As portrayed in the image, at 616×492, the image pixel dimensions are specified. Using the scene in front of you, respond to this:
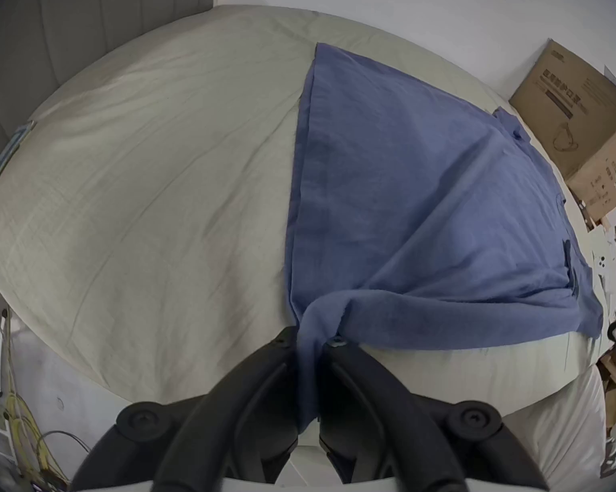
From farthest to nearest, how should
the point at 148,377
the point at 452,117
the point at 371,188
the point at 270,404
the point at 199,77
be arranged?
the point at 452,117
the point at 199,77
the point at 371,188
the point at 148,377
the point at 270,404

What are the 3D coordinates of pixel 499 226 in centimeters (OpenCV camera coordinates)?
(21.8, -2.0, 19.9)

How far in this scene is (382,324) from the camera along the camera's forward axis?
0.442ft

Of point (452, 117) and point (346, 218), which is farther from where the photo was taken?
point (452, 117)

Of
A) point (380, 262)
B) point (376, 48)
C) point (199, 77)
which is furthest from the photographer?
point (376, 48)

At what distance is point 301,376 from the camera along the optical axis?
0.09 meters

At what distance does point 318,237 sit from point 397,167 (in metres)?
0.11

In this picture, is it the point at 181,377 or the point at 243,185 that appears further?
the point at 243,185

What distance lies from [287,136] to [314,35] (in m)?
0.42

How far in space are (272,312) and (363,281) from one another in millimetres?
61

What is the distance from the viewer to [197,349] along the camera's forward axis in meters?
0.10

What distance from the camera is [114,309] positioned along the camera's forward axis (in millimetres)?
100

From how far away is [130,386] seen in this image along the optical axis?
0.09 m

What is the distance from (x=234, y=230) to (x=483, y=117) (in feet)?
1.75

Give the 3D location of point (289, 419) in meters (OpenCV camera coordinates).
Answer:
(-0.008, 0.074, 0.079)

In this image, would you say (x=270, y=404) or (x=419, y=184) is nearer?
(x=270, y=404)

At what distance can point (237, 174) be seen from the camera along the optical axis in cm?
15.6

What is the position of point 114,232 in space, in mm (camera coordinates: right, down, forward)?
(-131, -8, 117)

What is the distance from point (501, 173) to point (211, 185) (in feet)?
1.23

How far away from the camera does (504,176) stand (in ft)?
0.81

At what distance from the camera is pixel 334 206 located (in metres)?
0.16

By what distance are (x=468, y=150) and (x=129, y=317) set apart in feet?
1.32

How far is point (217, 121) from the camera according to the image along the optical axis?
178 mm
